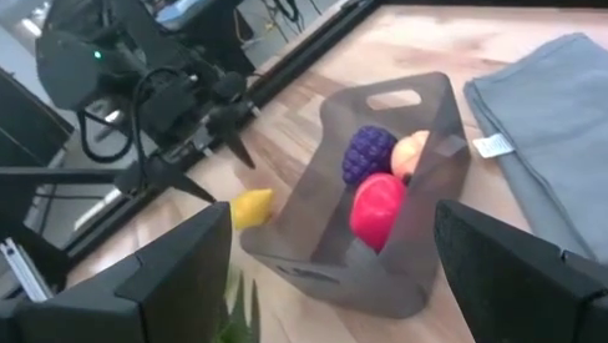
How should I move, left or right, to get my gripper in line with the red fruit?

right

